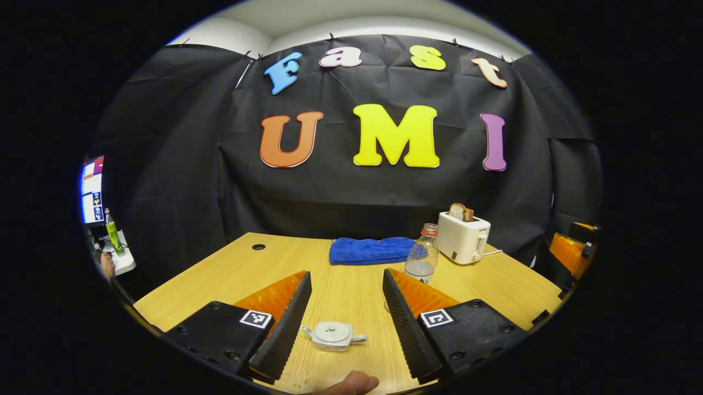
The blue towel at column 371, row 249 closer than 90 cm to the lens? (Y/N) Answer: Y
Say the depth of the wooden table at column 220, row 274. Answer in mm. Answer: 348 mm
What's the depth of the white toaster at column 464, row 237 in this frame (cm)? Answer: 42.0 cm
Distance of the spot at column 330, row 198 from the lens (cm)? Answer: 66.5 cm
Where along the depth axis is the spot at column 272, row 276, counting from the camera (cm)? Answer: 40.1 cm
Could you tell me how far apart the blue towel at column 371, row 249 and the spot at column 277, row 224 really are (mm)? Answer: 421 mm
